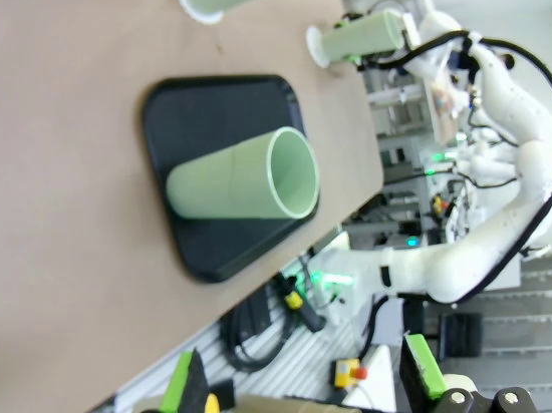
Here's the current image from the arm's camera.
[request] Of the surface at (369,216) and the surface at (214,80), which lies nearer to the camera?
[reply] the surface at (214,80)
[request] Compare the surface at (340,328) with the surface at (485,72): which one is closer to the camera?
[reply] the surface at (485,72)
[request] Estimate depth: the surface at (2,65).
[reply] 10.1 inches
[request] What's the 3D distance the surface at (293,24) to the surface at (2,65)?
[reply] 22.5 inches
